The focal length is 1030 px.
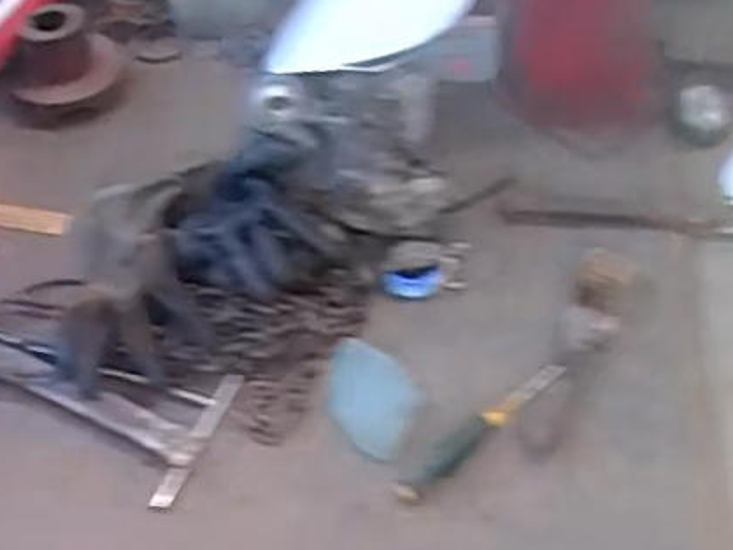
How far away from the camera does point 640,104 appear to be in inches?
38.11

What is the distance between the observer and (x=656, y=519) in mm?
715

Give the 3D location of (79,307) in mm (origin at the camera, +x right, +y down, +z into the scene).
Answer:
(-234, 26, 846)

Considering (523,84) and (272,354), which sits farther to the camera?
(523,84)

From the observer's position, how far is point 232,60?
3.574 feet

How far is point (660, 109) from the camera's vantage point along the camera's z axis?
3.161 ft

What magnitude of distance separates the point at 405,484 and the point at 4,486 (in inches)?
11.84

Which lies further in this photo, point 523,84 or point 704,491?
point 523,84

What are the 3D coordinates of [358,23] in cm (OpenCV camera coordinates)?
(-0.9, -29.6, 120.5)

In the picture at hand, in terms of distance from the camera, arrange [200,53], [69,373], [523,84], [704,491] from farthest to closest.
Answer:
[200,53], [523,84], [69,373], [704,491]

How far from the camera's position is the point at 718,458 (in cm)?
74.8

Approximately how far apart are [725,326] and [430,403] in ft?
0.815

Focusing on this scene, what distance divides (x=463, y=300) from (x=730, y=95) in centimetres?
34.9

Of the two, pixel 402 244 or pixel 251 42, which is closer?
pixel 402 244

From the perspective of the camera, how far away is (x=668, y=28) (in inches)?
39.49

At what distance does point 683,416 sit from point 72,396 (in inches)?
18.33

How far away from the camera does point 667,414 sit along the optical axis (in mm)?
766

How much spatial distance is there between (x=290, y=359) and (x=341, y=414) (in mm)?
66

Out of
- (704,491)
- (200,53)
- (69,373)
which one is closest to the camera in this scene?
(704,491)

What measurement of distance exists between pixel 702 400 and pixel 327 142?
0.363 metres

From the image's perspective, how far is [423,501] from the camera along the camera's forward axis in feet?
2.416

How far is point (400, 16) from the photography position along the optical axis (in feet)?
3.912

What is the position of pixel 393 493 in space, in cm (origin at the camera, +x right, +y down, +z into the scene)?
(1.9, 15.6, 74.2)
